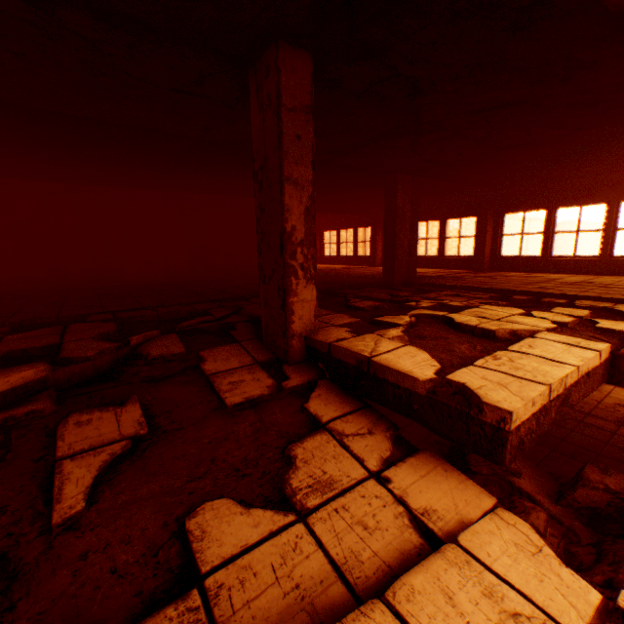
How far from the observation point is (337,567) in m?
1.50

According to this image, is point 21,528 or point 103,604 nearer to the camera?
point 103,604

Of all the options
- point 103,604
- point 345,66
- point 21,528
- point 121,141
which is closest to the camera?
point 103,604

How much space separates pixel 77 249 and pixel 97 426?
26.2 ft

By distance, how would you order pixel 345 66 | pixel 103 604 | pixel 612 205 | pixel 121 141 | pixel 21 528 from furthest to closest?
pixel 612 205
pixel 121 141
pixel 345 66
pixel 21 528
pixel 103 604

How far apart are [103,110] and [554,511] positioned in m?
7.61

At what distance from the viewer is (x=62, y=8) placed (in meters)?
2.37

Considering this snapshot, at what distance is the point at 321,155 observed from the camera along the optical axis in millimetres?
6223

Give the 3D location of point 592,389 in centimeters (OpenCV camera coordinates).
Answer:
(243, 67, 271)

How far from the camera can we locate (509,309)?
14.7 feet

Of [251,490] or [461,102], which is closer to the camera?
[251,490]

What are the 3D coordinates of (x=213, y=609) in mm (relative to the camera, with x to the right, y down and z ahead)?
(-417, 1255, 1314)

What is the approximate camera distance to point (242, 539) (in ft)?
5.23

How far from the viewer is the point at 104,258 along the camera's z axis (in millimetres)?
8633

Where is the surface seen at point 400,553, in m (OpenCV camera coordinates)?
(0.45, 1.23, 1.59)

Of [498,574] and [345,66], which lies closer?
[498,574]

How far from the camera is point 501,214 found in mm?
10578

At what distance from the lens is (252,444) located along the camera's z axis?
2.30 m

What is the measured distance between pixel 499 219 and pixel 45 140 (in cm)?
1204

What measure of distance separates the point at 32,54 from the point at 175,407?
3.55 meters

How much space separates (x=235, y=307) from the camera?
5.12 meters

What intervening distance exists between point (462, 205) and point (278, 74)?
10726mm

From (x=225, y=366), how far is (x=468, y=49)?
3.46 metres
